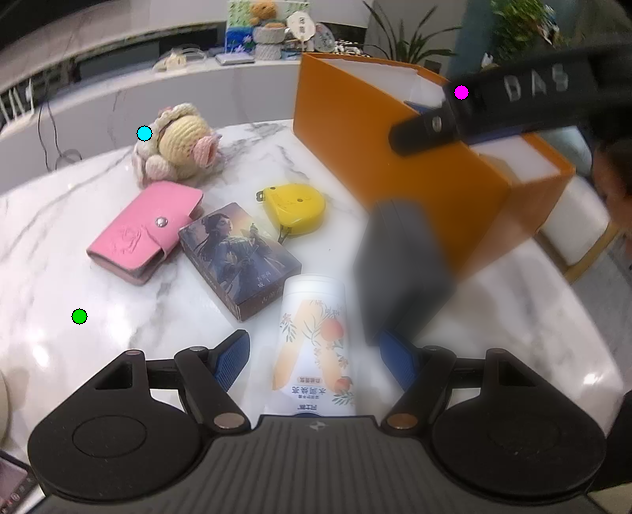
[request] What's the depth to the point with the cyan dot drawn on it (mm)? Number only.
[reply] 259
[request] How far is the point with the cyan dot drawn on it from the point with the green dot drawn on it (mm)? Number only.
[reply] 204
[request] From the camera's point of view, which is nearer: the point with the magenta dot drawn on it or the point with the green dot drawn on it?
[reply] point with the magenta dot drawn on it
